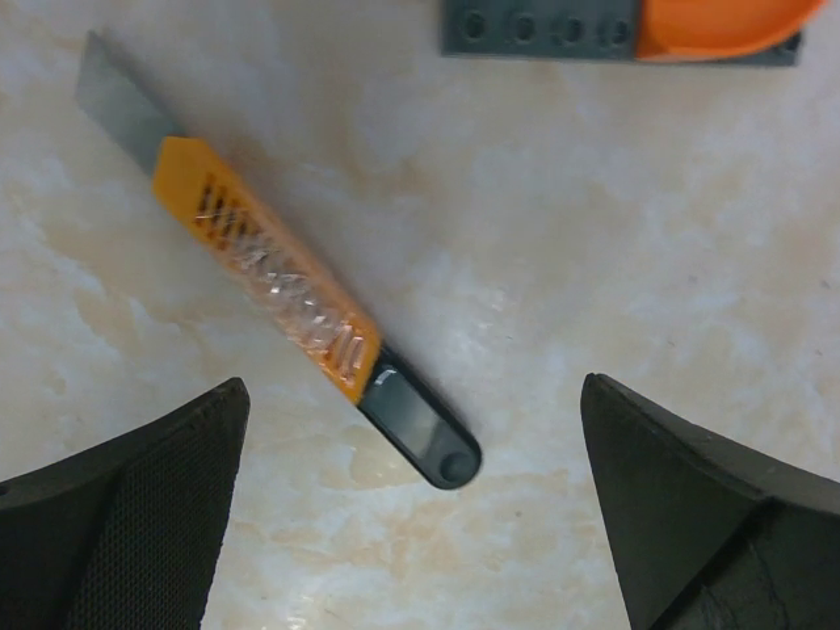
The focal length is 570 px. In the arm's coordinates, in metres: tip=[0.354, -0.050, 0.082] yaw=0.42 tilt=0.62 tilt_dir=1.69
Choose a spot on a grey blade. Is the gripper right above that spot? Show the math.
Grey blade: at (131, 117)
Going straight down, the gripper lands at: (381, 320)
Offset right in the picture ≈ -0.077 m
Offset up in the picture ≈ 0.071 m
Picture right, in the arm's axes = (cos(yaw), sin(yaw)) = (cos(0.42), sin(0.42)) = (0.913, 0.408)
Picture up, in the arm's axes = (-sin(yaw), cos(yaw)) = (-0.408, 0.913)
Move = offset right × picture right + offset up × picture up = -0.077 × (0.913, 0.408) + 0.071 × (-0.408, 0.913) = (-0.099, 0.033) m
Goal = tip + move = (0.354, -0.050) + (-0.099, 0.033) = (0.255, -0.017) m
Length of the move = √((-0.099)² + 0.033²) = 0.104 m
Lined up (within 0.02 m)? 0.104 ≥ 0.02, so no
